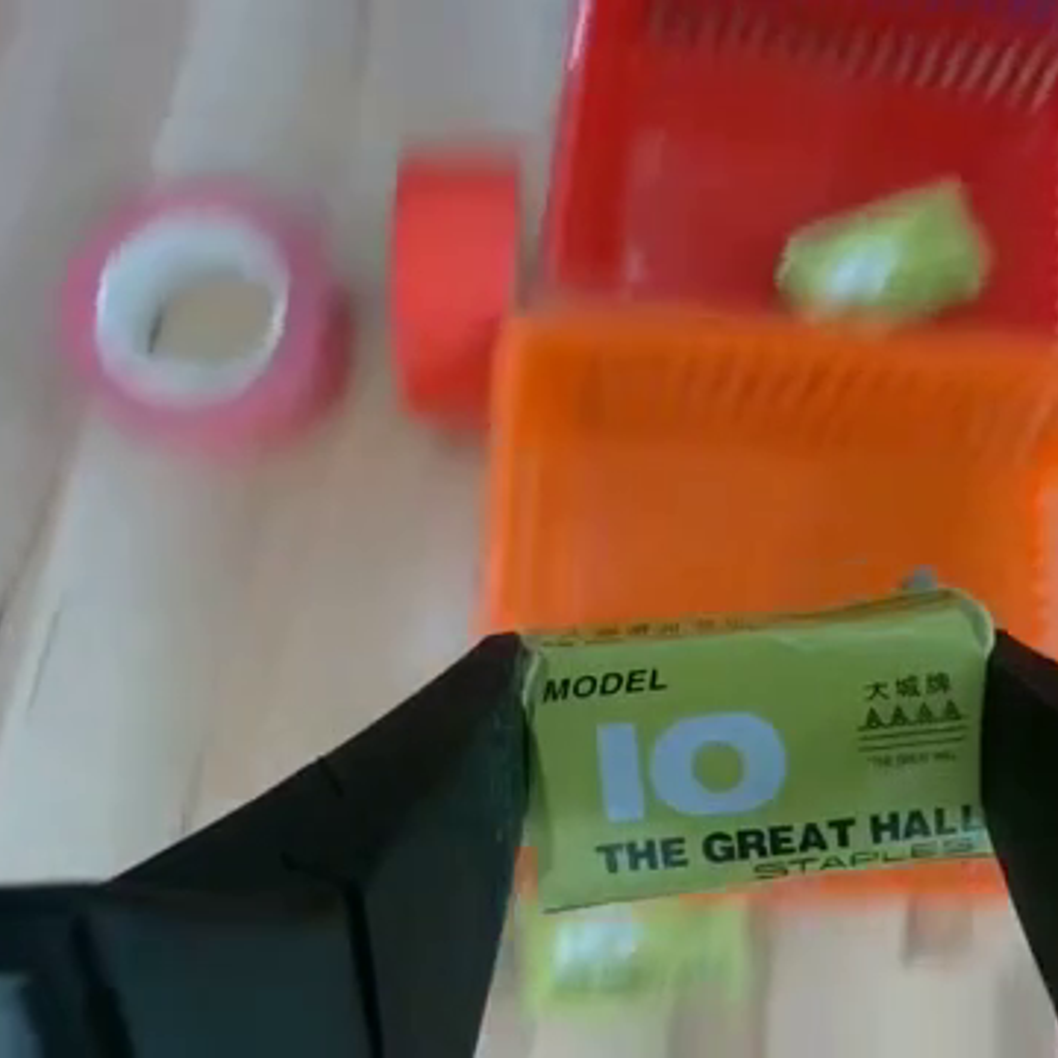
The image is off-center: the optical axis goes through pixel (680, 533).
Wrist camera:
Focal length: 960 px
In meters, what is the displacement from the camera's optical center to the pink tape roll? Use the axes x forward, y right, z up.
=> 0.240, -0.120, 0.075
